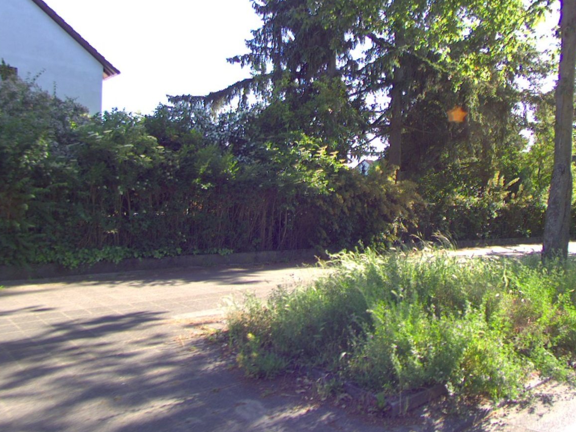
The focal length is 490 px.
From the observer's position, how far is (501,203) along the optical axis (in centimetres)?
1989

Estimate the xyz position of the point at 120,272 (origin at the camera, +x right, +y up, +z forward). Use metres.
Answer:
(-3.07, -1.00, 8.81)

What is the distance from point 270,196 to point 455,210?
28.6 ft

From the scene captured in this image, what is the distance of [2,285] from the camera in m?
7.29

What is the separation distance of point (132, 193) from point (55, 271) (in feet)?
6.81

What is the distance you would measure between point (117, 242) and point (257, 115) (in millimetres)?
4859

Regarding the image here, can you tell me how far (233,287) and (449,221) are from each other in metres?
11.4

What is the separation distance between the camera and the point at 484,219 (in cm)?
1897

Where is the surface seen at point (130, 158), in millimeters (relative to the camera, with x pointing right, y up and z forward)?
(-2949, 1039, 8983)

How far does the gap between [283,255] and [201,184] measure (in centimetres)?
306

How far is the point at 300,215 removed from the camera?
12305 millimetres

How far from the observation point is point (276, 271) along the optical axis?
32.2ft

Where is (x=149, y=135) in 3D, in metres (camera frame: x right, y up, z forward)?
(-2.60, 1.44, 9.02)

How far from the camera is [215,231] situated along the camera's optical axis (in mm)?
10729

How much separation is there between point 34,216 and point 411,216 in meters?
11.5

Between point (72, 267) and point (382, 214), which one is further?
point (382, 214)

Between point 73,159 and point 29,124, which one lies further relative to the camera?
point 73,159

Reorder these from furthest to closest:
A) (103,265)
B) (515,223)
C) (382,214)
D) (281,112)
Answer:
(515,223) → (382,214) → (281,112) → (103,265)

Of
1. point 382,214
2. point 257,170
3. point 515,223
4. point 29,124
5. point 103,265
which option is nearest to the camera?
point 29,124

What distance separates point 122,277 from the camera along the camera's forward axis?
8.52 metres

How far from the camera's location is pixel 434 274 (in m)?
5.66

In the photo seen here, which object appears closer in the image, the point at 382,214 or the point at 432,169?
the point at 382,214

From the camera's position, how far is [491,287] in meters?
5.94
